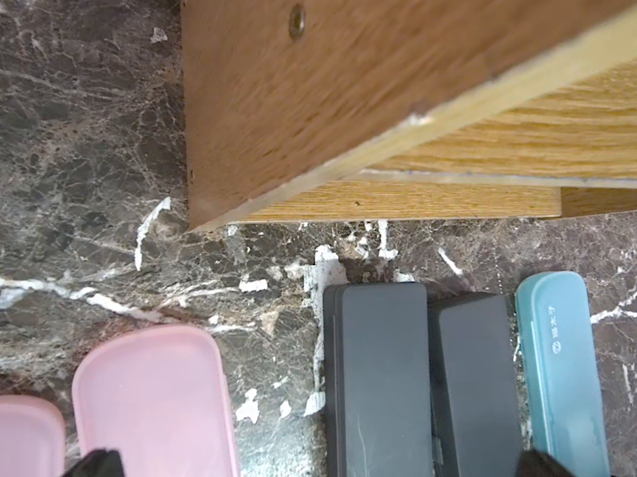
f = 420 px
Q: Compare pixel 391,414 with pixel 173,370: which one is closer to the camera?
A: pixel 173,370
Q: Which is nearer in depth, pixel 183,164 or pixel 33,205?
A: pixel 33,205
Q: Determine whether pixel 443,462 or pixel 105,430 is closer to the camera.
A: pixel 105,430
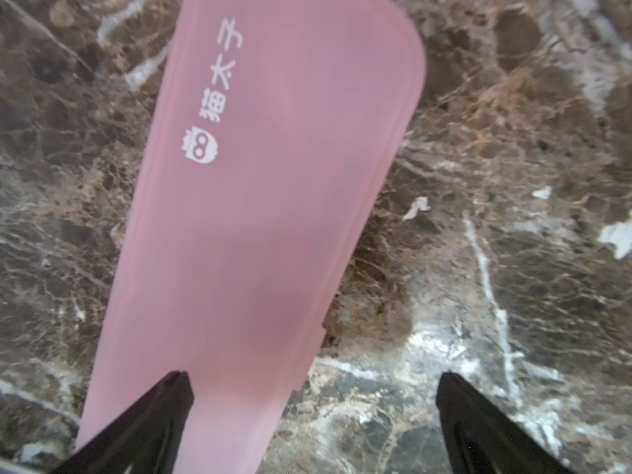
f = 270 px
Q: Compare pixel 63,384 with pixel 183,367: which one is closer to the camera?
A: pixel 183,367
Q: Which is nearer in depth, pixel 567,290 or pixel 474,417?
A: pixel 474,417
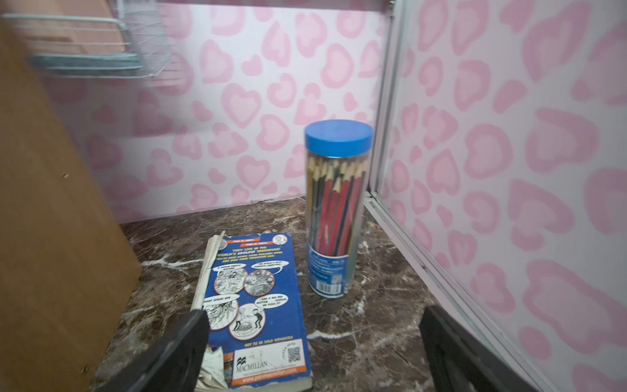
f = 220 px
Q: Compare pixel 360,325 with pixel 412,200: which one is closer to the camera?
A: pixel 360,325
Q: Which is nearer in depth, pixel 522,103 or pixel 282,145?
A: pixel 522,103
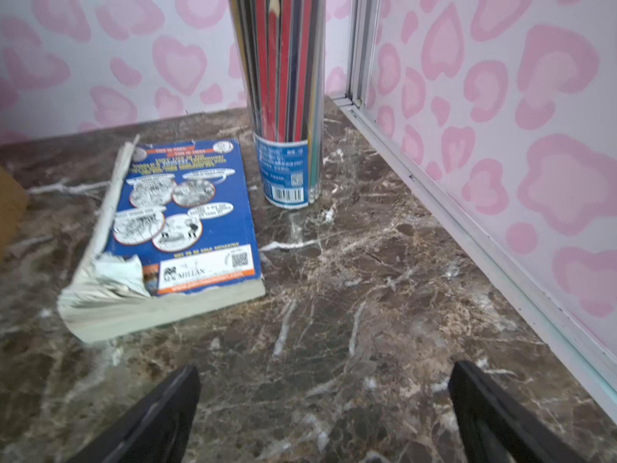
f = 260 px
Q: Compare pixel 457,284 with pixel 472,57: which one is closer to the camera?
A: pixel 457,284
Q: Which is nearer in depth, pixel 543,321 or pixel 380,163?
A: pixel 543,321
